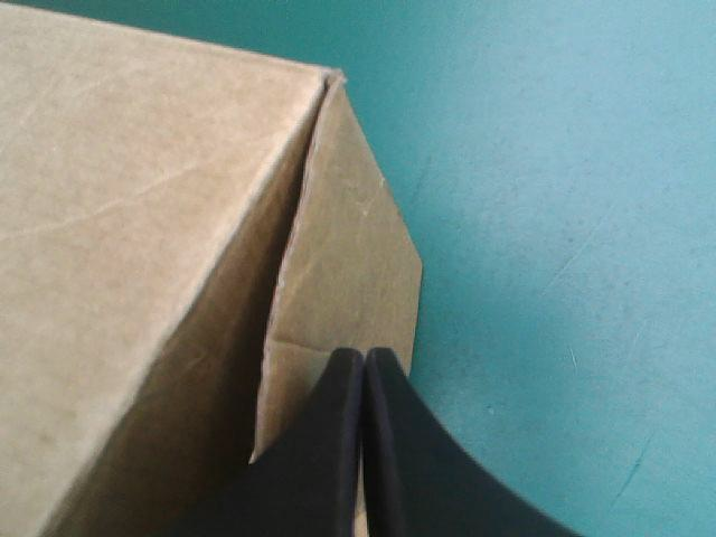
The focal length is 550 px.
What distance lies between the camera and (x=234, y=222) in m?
0.10

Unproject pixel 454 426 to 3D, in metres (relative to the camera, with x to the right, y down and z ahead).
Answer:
(0.048, 0.091, 0.274)

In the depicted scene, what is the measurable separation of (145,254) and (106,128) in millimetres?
32

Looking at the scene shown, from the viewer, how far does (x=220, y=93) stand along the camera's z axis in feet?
0.37

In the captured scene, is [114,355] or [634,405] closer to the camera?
[114,355]

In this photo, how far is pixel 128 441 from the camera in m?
0.09

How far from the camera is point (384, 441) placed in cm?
8.3

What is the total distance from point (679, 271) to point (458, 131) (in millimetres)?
121

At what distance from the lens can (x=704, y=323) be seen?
0.25 meters

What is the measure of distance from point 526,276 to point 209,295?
20.4 cm

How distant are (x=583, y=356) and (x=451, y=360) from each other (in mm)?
61

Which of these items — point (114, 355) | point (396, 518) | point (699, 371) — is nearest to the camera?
point (396, 518)

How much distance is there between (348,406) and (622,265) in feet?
0.68

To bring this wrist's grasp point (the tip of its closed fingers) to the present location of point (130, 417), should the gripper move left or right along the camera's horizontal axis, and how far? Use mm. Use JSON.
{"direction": "left", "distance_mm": 36}

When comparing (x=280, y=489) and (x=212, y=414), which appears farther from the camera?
(x=212, y=414)

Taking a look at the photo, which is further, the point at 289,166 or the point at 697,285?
the point at 697,285

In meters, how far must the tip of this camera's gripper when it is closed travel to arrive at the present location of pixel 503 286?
0.17

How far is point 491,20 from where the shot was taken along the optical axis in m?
0.28

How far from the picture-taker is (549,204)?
0.879 ft

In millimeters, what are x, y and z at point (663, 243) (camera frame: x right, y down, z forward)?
(140, 0, 254)

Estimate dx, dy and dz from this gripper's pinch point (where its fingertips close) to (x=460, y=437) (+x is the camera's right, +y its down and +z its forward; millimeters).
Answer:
(49, 64, 150)

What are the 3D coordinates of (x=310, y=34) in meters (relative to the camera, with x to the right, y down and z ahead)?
(-0.026, -0.115, 0.307)

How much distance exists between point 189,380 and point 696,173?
24.6cm

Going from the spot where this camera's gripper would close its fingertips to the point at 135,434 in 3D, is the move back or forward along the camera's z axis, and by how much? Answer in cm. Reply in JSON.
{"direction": "back", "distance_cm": 3.5}

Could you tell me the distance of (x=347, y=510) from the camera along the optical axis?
6.5 centimetres

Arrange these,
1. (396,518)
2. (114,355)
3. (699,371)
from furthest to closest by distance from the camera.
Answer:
(699,371), (114,355), (396,518)

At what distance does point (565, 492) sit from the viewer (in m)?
0.26
